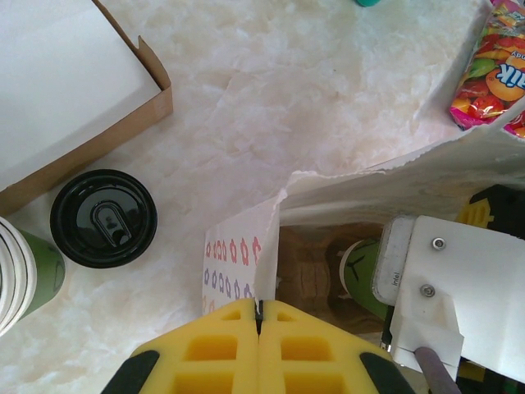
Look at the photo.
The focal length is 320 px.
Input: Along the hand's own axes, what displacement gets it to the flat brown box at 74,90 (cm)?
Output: 18.2 centimeters to the left, 3.0 centimeters up and 25.8 centimeters forward, gripper frame.
